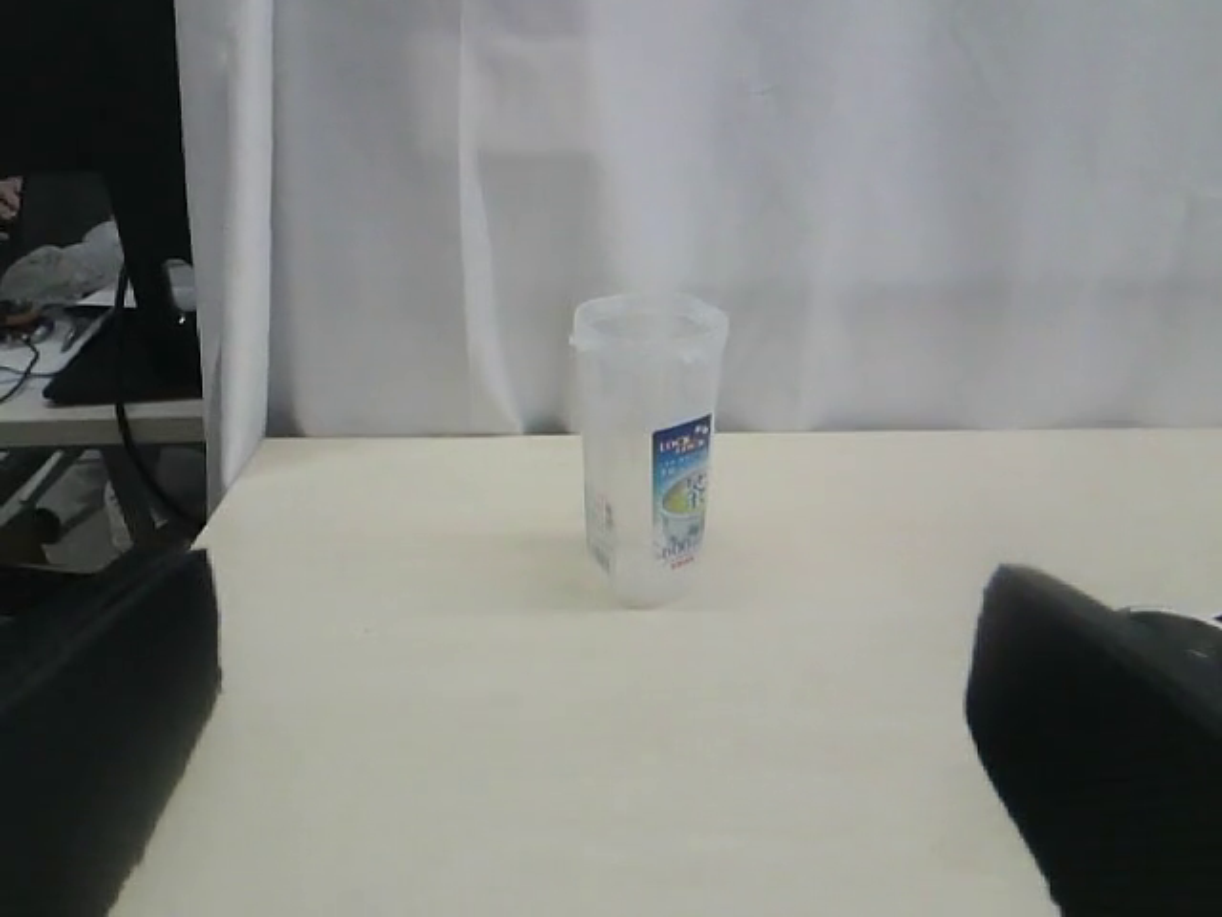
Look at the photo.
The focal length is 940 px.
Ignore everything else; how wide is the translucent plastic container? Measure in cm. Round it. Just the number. 7
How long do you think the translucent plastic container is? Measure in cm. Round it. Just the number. 18
